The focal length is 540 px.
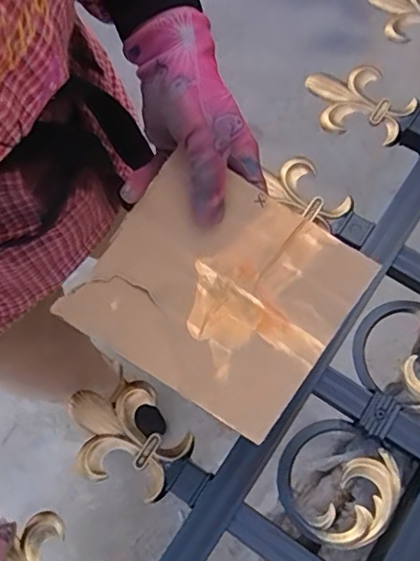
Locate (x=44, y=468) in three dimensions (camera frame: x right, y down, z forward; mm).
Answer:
(-353, 403, 1145)

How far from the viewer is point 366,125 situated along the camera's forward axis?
4.277 ft

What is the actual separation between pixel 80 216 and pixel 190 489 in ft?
0.784

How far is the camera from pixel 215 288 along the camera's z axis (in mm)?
352

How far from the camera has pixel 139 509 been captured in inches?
44.09

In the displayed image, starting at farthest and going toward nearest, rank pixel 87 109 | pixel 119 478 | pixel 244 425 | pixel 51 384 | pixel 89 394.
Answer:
pixel 119 478
pixel 51 384
pixel 89 394
pixel 87 109
pixel 244 425

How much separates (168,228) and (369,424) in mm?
237

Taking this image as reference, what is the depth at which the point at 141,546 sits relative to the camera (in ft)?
3.559

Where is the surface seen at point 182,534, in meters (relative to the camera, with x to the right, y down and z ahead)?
(-0.022, 0.205, 0.431)

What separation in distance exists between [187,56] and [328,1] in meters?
1.360

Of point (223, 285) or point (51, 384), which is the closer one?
point (223, 285)

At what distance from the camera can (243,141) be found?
351mm

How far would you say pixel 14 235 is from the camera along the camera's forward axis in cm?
39.6

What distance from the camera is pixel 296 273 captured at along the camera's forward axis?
0.344 meters

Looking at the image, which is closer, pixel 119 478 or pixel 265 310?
pixel 265 310

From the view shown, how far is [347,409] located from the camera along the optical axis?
0.449 meters

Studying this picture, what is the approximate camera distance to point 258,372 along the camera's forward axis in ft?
1.112

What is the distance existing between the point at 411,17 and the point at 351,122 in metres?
0.785

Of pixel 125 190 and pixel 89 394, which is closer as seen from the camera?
pixel 125 190

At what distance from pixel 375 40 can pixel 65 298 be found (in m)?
1.326

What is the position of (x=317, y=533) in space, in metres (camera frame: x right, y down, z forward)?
(0.087, 0.204, 0.428)

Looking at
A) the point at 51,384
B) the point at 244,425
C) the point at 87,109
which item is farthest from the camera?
the point at 51,384

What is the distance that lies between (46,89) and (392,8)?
450 millimetres
